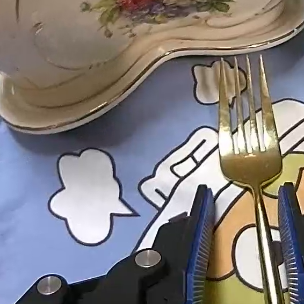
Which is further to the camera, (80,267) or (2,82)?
(2,82)

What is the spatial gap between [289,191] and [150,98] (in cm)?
8.6

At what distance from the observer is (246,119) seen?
5.82 inches

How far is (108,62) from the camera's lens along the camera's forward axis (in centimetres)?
14.1

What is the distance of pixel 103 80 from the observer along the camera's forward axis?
0.472ft

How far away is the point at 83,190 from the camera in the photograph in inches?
5.83

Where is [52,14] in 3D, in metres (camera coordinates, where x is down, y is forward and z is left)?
(-0.045, 0.105, 0.037)

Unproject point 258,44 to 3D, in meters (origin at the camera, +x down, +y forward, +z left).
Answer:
(-0.050, 0.144, -0.049)

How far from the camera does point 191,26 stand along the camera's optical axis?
0.143m

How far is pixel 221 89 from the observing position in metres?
0.160

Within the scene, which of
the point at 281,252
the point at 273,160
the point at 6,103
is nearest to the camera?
the point at 281,252

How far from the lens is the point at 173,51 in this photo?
150 millimetres

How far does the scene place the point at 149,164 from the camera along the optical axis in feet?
0.483

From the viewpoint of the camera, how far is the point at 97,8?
0.372 feet

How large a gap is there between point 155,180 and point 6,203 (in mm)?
77

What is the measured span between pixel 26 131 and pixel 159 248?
3.62 inches

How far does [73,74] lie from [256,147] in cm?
8.5

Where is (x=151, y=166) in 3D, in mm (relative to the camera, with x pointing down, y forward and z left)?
(6, 147, 0)

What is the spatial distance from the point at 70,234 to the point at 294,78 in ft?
0.432

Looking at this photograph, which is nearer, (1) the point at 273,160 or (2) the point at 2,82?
(1) the point at 273,160

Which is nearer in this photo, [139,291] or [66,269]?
[139,291]

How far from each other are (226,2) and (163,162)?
0.074 meters

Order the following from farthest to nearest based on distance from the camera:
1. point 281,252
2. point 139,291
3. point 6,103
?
point 6,103, point 281,252, point 139,291
